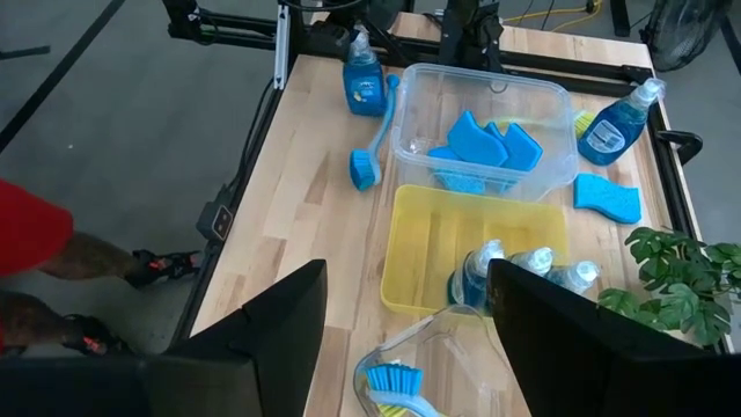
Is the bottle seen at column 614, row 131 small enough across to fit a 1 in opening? No.
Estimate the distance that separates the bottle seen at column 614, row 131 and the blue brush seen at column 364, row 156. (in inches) 16.4 in.
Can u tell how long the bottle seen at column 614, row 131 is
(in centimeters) 16.6 cm.
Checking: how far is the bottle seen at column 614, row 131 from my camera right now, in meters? 0.618 m.
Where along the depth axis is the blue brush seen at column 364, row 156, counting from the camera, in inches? 24.9 in.
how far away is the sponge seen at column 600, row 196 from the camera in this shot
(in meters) 0.631 m.
